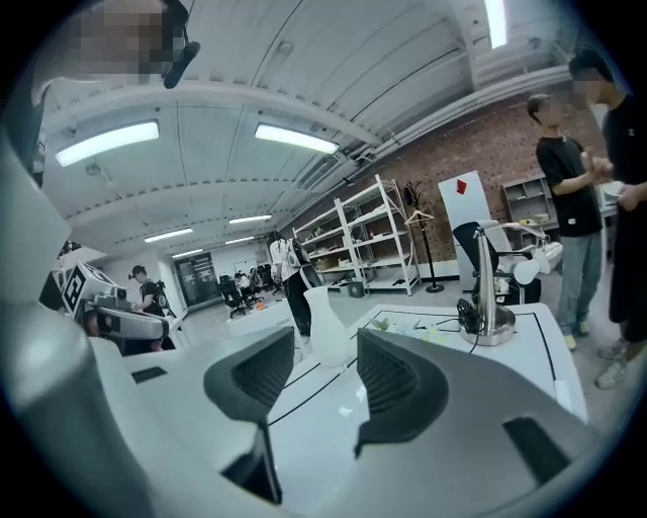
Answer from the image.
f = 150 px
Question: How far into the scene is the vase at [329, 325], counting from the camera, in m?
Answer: 0.35

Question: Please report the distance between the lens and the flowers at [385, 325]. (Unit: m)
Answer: 0.32

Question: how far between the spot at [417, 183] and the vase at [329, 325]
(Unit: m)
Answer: 2.89

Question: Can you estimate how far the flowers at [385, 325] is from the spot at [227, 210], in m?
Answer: 4.59

